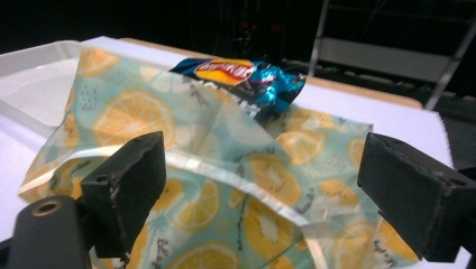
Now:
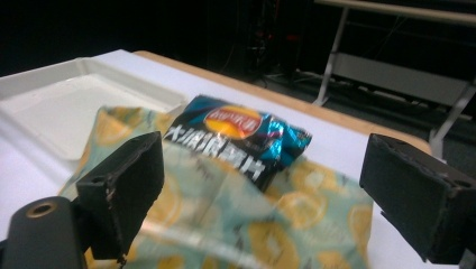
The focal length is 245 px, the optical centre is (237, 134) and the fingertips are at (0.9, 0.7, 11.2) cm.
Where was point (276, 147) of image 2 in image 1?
[270, 92]
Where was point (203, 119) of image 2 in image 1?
[193, 71]
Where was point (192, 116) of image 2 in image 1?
[181, 70]
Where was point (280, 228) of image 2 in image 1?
[280, 163]
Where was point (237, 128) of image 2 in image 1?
[229, 75]
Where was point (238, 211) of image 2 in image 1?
[237, 142]
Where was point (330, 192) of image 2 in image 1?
[328, 130]
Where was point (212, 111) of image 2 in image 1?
[202, 64]
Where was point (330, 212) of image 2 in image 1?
[329, 146]
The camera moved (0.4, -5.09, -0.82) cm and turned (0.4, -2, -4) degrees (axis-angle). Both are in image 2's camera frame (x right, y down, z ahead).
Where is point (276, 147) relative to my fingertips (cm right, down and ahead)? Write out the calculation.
Same point in image 1: (270, 92)
Lens distortion: small
With the camera's turn undone = (270, 92) rotated by (-0.4, 2, 4) degrees = (282, 96)
Shift in y = 96 - 147 = -51 px
Pixels from centre = 96 - 134 = -38 px
Depth = (focal length * move down - pixels from centre * move ahead) / shift = (245 * (-5.09) - (-38) * (-0.82)) / (-51) = (-1247.05 - 31.16) / (-51) = -1278.21 / (-51) = 25.1 cm
Right of the camera = (x - centre x) * depth / focal length = (276 - 237) * 25.1 / 245 = 4.0 cm
Down from the camera = (y - centre y) * depth / focal length = (147 - 134) * 25.1 / 245 = 1.3 cm
Offset = (right, down, depth) - fingertips = (4.0, 1.3, 25.1) - (0.9, 0.7, 11.2) = (3.1, 0.6, 13.9) cm
Between the fingers? no
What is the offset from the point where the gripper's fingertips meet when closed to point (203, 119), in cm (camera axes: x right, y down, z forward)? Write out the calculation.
Same point in image 1: (193, 71)
Lens distortion: small
With the camera's turn undone = (193, 71) rotated by (-0.4, 2, 4) degrees = (206, 71)
Shift in y = 71 - 119 = -48 px
Pixels from centre = 71 - 134 = -63 px
Depth = (focal length * move down - pixels from centre * move ahead) / shift = (245 * (-5.09) - (-63) * (-0.82)) / (-48) = (-1247.05 - 51.66) / (-48) = -1298.71 / (-48) = 27.1 cm
Right of the camera = (x - centre x) * depth / focal length = (203 - 237) * 27.1 / 245 = -3.8 cm
Down from the camera = (y - centre y) * depth / focal length = (119 - 134) * 27.1 / 245 = -1.7 cm
Offset = (right, down, depth) - fingertips = (-3.8, -1.7, 27.1) - (0.9, 0.7, 11.2) = (-4.7, -2.4, 15.9) cm
Between the fingers? no
